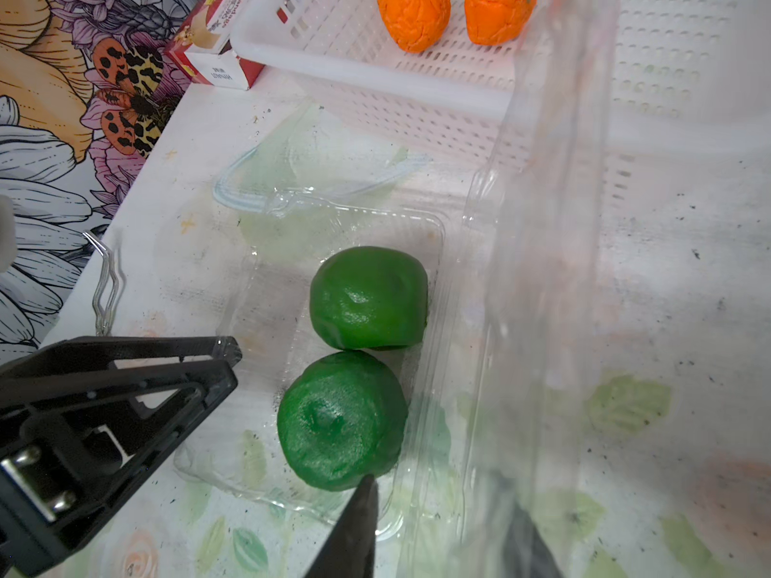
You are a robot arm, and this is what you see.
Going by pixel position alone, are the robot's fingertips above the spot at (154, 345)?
No.
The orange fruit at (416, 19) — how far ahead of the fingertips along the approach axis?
28.6 centimeters more.
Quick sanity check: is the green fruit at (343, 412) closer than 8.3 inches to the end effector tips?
Yes.
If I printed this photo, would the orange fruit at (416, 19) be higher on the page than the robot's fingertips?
Yes.
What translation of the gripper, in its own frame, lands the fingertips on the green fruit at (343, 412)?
Move the gripper 5.0 centimeters left, 4.7 centimeters down and 7.5 centimeters forward.
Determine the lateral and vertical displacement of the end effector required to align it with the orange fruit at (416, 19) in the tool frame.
Go 1.4 centimeters left and 16.4 centimeters up.
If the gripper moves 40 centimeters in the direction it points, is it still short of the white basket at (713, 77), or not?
No.
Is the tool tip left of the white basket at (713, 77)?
Yes.
